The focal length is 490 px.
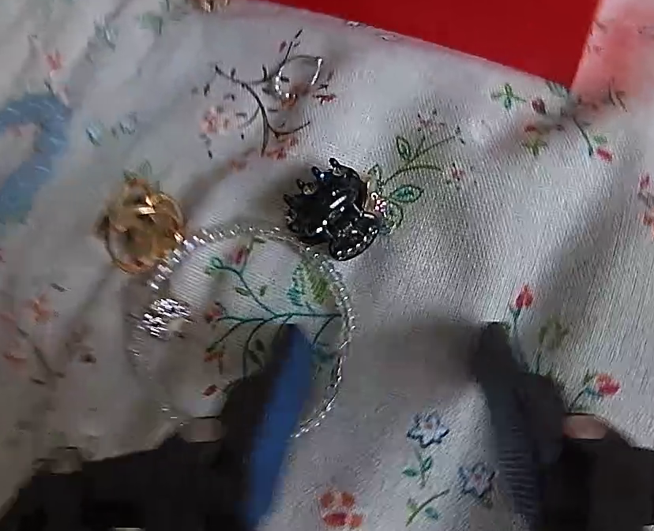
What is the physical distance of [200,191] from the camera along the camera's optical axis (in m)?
0.15

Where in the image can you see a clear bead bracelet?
(246, 237)

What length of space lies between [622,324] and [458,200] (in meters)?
0.06

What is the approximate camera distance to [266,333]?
0.13 metres

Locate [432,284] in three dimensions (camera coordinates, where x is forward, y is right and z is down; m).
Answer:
(0.125, 0.027, 0.005)

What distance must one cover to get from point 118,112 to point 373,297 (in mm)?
121

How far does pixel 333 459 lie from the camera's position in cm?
11.5

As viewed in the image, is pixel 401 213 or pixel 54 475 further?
pixel 401 213

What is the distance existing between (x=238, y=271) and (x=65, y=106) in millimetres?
113

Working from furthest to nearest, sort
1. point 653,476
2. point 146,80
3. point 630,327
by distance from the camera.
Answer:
1. point 146,80
2. point 630,327
3. point 653,476

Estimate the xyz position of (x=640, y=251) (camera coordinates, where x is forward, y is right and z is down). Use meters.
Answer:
(0.109, 0.082, -0.002)

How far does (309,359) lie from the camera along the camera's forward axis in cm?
12.1

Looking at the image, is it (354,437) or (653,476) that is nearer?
(653,476)

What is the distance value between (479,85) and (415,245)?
0.06m

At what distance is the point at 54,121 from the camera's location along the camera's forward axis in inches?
6.81

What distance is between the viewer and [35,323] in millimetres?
144

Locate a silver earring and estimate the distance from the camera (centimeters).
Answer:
(297, 79), 15.4 centimeters

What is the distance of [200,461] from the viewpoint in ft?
0.26

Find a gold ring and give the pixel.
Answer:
[143, 224]

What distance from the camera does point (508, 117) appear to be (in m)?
0.14
